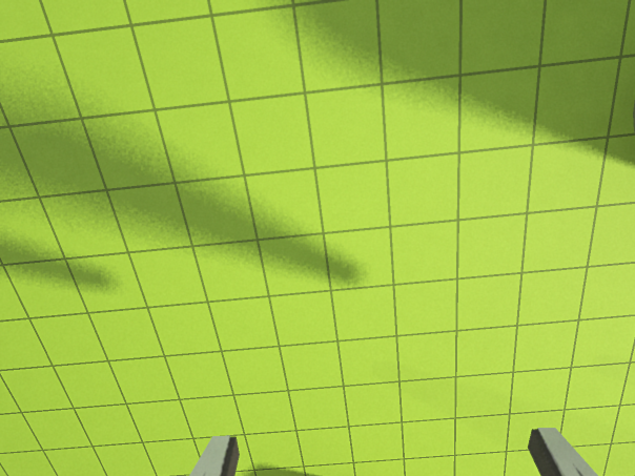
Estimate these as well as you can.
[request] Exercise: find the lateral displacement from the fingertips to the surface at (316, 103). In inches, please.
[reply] In the left-right direction, the surface at (316, 103) is displaced from the claw by 0.7 in to the left.
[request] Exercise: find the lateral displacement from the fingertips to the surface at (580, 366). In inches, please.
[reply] In the left-right direction, the surface at (580, 366) is displaced from the claw by 3.2 in to the right.
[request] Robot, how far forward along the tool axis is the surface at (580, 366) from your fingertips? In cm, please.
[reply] The axial distance from the jaws to the surface at (580, 366) is 5.2 cm.
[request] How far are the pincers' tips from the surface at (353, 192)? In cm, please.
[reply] The surface at (353, 192) lies roughly 7.2 cm from the fingertips.
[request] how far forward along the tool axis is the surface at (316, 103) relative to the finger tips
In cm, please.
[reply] In the pointing direction, the distance still to close between the jaws and the surface at (316, 103) is 5.3 cm.
